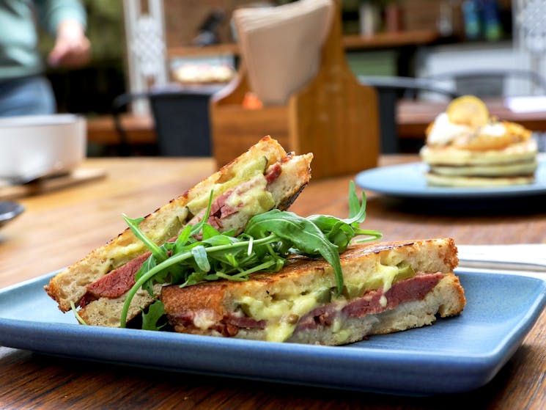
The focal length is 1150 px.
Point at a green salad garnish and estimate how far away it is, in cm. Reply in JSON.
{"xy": [245, 249], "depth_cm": 58.0}
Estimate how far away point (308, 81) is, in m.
1.294
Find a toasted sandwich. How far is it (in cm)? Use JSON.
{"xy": [318, 300], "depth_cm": 56.7}
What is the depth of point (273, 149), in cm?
62.7
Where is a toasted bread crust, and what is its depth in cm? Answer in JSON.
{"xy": [308, 278], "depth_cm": 56.7}
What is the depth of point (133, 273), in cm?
60.0
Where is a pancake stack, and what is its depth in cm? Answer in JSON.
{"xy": [477, 148], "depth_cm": 110.0}
